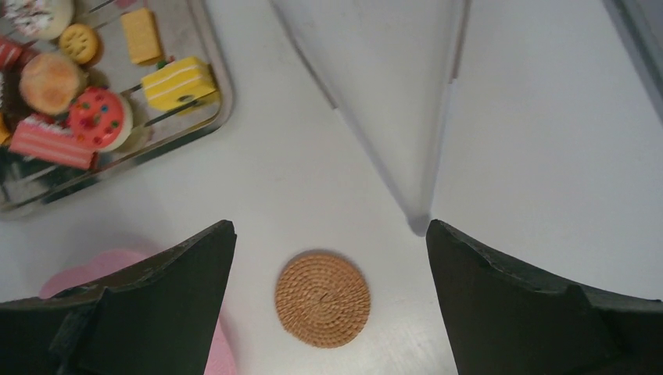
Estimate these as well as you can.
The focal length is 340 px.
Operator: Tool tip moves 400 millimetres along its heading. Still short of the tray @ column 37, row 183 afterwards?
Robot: No.
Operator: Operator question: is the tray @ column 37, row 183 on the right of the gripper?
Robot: No.
